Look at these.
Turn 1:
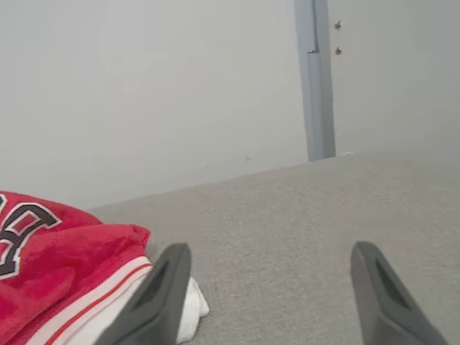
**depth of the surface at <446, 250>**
That's 29.0 cm.

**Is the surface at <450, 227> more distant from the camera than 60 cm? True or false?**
false

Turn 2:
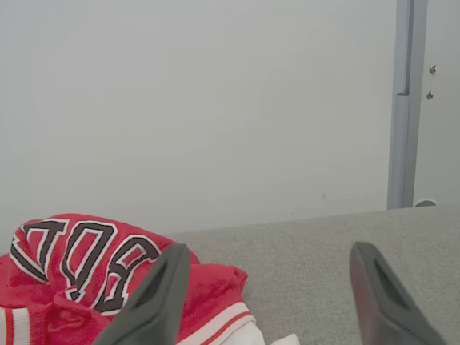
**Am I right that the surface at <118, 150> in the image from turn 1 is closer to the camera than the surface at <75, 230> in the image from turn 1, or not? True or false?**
false

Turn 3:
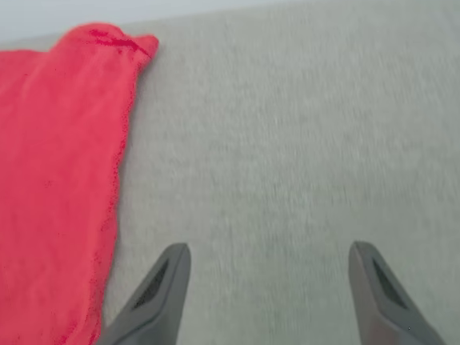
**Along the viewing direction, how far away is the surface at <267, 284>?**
Around 21.7 cm.

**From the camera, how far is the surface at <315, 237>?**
Around 22.6 cm.

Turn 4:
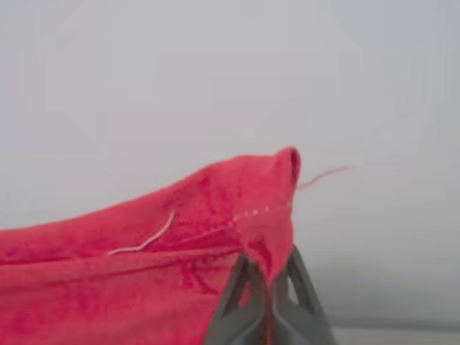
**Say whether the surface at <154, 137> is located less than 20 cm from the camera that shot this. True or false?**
false

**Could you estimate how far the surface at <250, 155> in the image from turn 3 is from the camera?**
26.3 cm.

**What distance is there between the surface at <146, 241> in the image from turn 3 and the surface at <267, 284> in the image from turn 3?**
About 7.7 cm apart.

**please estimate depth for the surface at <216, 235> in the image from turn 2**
Maybe 42.0 cm.

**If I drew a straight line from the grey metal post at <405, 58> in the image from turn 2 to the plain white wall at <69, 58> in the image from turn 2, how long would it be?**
It comes to 47.2 cm.

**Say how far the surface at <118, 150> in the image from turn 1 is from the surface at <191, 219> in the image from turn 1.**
They're about 26.8 cm apart.

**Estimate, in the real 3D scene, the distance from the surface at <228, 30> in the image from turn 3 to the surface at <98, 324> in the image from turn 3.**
It's about 24.8 cm.

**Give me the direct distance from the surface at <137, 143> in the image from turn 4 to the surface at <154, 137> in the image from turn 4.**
About 1.7 cm apart.

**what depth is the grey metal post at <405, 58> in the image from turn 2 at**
It's 57.0 cm away.

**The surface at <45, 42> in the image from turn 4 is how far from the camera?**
About 31.3 cm.

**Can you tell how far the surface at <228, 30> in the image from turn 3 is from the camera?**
That's 33.8 cm.

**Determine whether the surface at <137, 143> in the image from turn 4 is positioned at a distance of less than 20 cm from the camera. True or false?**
false

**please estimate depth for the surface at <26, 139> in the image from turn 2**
I'd estimate 56.3 cm.

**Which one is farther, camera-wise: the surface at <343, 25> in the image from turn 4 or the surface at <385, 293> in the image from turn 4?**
The surface at <385, 293> in the image from turn 4, I'd say.

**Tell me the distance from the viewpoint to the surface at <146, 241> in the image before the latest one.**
Roughly 24.1 cm.

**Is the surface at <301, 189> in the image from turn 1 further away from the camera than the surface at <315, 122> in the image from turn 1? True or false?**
false

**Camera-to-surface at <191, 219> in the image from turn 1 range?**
I'd say 38.0 cm.

